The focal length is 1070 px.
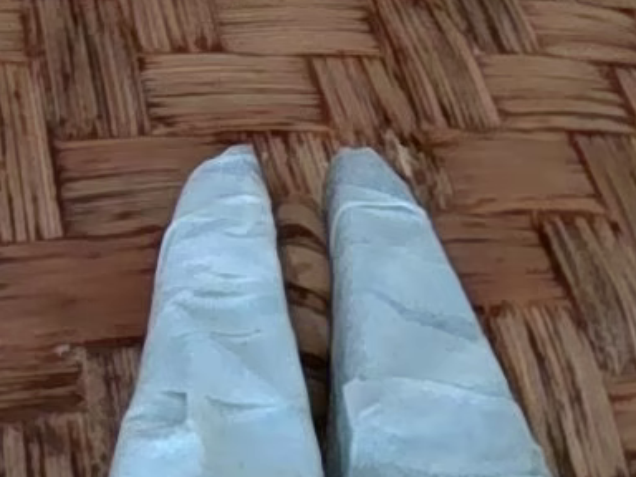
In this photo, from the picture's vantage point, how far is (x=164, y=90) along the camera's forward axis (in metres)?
0.15

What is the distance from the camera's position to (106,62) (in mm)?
151

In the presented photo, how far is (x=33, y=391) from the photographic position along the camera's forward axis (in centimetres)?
12.3

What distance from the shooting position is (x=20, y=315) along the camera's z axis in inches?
5.03

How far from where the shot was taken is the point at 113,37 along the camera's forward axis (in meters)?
0.15
